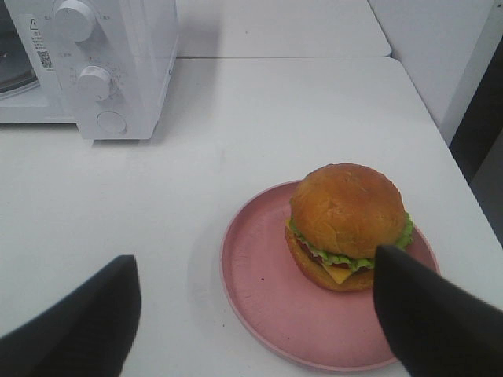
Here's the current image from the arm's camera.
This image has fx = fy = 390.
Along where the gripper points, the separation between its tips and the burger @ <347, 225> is 20.0 cm.
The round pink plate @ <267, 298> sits 27.4 cm from the gripper's fingertips.
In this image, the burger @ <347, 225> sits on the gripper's right.
